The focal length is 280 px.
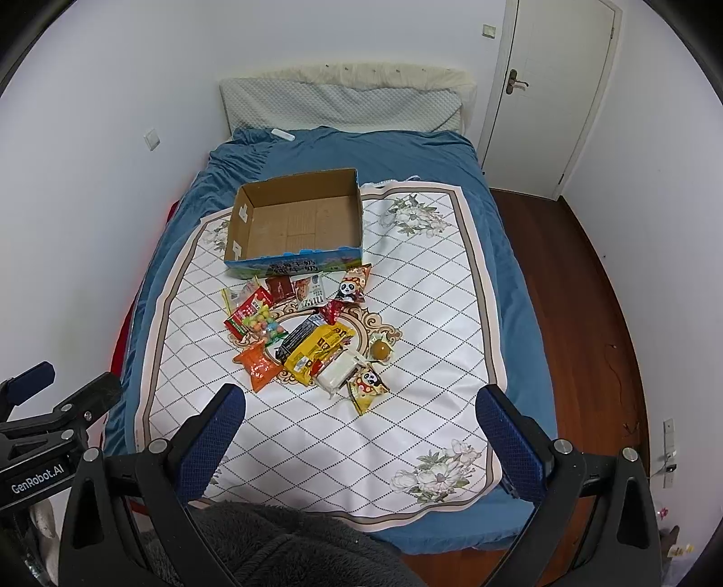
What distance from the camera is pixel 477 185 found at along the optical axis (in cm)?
111.5

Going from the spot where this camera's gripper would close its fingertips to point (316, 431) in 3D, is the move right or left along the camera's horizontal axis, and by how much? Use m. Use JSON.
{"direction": "left", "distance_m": 0.098}

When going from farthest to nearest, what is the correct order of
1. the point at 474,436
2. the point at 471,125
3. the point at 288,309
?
the point at 471,125, the point at 288,309, the point at 474,436

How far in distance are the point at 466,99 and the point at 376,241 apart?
1296 mm

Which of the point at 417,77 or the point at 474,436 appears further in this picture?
the point at 417,77

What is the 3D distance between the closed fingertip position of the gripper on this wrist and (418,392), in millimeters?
458

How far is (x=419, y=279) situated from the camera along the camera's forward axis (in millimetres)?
644

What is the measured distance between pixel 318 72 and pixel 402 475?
5.912 feet

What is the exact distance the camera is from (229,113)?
128.0 cm

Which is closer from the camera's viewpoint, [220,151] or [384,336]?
[384,336]

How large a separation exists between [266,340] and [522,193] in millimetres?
2163

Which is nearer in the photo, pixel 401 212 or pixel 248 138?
pixel 401 212

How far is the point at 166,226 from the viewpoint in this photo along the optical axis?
0.968 m

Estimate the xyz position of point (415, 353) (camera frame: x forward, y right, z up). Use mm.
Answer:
(584, 110, -102)

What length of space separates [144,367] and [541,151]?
2434 mm

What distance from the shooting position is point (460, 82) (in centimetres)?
113.0

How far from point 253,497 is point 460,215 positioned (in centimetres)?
85.7

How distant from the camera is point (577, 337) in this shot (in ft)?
4.235

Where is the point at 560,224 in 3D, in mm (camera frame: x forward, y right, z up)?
(1723, 1541, 641)

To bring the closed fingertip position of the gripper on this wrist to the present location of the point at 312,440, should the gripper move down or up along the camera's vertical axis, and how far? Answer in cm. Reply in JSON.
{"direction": "down", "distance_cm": 23.7}

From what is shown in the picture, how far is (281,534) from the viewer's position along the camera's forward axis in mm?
225

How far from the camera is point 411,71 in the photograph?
1.115 m

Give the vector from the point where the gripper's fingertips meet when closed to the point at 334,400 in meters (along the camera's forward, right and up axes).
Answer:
(0.446, -0.066, -0.167)

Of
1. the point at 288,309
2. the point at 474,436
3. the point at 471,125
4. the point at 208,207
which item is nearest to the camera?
the point at 474,436

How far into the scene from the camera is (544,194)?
1.805m

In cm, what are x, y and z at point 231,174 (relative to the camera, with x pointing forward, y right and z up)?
(117.3, -66.6, 66.2)

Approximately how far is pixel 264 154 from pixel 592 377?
2252mm
